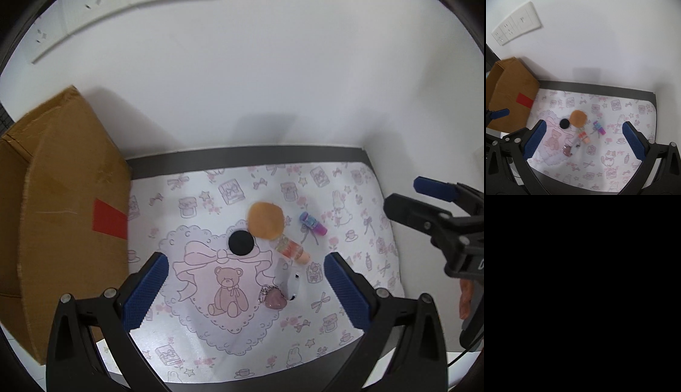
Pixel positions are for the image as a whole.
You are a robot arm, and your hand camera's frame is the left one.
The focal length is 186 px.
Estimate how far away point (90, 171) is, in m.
0.164
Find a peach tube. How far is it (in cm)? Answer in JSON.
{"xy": [290, 249], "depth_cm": 27.9}
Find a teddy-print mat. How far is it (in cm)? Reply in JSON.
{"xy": [230, 289], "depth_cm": 26.1}
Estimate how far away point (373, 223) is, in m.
0.337
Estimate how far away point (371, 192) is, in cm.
36.4
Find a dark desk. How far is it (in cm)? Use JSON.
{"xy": [242, 152], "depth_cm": 34.8}
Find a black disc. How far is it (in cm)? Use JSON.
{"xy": [240, 243], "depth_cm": 28.1}
